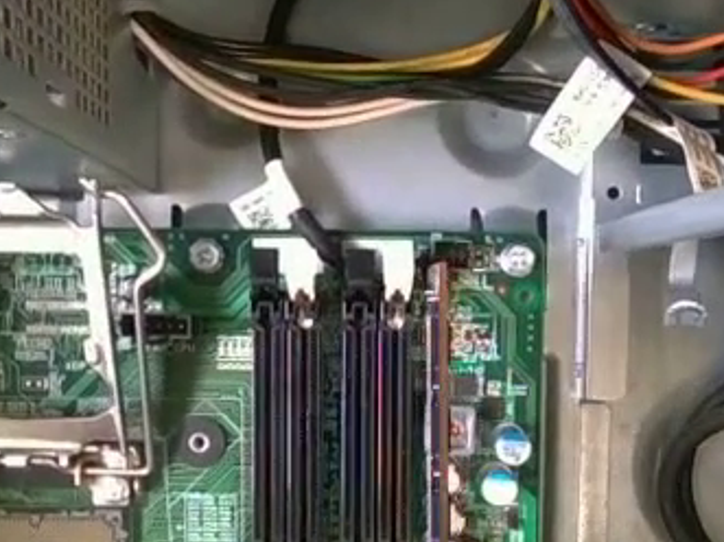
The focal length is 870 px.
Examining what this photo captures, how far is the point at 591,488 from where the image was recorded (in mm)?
213

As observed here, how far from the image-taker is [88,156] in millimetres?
159

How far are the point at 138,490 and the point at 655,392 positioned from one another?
0.129 m

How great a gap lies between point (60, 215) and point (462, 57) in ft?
0.314

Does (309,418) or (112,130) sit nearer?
(112,130)

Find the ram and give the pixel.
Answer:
(438,453)

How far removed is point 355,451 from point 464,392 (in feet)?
0.096

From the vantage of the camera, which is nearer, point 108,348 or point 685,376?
point 108,348

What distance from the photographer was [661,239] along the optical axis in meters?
0.163

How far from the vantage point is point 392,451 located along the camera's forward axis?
19.3 centimetres

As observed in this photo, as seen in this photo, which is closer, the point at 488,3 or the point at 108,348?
the point at 108,348

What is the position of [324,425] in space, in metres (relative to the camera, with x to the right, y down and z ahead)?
(-0.008, 0.035, 0.194)

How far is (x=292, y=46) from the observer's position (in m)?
0.199

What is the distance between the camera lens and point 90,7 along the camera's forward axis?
162mm

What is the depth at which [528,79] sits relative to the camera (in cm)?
20.4

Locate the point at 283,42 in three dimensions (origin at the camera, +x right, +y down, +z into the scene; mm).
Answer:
(-18, -53, 209)

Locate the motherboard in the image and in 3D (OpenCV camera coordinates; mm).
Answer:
[204, 475], at (-37, 48, 200)

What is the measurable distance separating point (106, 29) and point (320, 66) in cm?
5.0

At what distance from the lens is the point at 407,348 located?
0.196 meters
